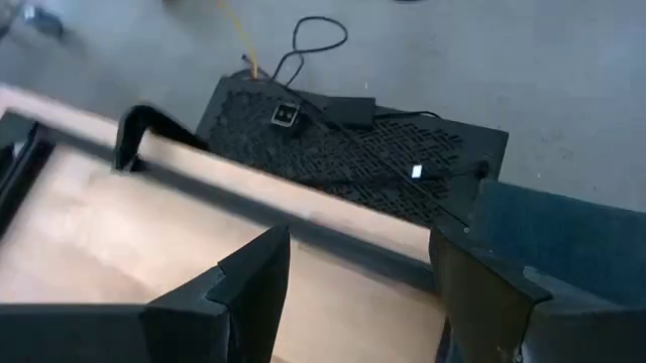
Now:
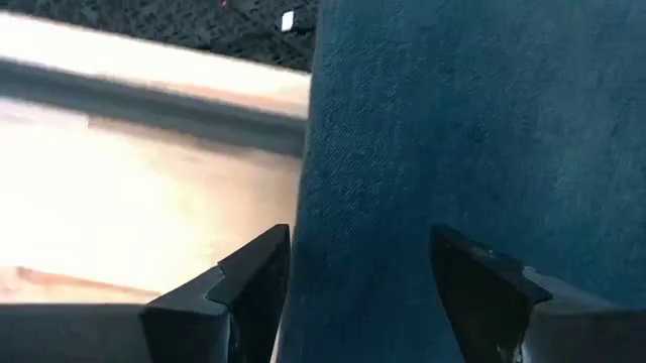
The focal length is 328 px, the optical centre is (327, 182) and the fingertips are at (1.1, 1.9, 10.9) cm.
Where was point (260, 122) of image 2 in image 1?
[406, 262]
